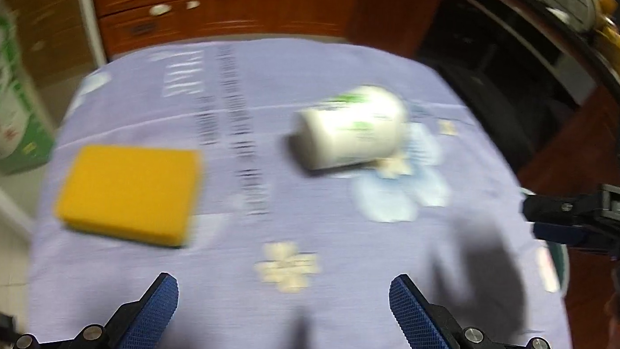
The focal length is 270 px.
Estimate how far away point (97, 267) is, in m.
0.171
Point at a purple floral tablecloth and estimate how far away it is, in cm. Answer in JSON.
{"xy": [334, 225], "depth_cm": 21.9}
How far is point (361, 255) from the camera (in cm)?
20.9
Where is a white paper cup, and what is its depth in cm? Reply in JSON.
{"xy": [352, 134], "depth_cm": 20.7}
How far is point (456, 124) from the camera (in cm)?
33.0
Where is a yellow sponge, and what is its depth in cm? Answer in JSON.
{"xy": [129, 194], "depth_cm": 17.5}
